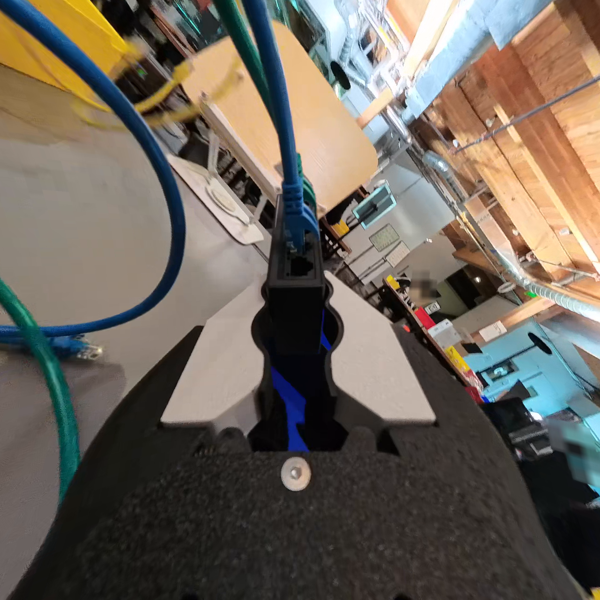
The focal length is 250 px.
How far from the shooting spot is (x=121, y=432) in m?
0.060

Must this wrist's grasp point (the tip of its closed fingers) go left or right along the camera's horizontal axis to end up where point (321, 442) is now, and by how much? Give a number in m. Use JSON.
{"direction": "right", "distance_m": 0.026}

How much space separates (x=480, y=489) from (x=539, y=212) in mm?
6271

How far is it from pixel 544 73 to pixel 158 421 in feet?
15.493

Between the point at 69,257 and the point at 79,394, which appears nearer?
the point at 79,394

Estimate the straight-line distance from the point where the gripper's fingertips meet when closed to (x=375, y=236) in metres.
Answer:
3.515

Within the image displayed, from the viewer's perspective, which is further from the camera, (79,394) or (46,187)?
(46,187)

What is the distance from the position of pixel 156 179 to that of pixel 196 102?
0.502ft

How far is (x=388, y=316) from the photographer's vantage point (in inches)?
196.17

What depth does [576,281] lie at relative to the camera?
15.134 ft

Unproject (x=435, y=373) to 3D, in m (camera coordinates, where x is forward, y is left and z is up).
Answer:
(0.075, -0.040, -0.022)

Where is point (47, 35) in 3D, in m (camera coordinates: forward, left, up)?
(0.061, 0.061, 0.064)

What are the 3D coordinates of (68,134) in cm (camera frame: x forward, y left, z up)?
(30.6, 28.1, 20.1)

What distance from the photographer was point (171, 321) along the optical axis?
253 mm

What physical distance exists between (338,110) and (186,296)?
45.5cm

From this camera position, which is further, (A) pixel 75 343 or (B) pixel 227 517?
(A) pixel 75 343

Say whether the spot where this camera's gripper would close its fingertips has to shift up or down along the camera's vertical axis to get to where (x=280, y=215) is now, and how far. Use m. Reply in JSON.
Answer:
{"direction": "up", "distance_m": 0.030}

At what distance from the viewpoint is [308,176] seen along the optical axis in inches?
18.37

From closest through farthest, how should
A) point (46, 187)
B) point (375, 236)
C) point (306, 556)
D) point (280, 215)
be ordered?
point (306, 556) < point (280, 215) < point (46, 187) < point (375, 236)

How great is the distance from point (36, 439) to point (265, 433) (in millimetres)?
165

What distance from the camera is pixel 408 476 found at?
49 millimetres

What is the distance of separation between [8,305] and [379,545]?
0.212m

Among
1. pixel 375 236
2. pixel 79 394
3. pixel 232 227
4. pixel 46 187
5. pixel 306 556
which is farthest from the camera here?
pixel 375 236

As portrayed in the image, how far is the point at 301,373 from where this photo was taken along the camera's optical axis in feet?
1.075

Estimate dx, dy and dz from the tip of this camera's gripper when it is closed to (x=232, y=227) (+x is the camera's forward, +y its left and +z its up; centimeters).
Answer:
(36.6, 13.9, 13.3)

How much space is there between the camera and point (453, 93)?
4.100 meters

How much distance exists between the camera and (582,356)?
4919 millimetres
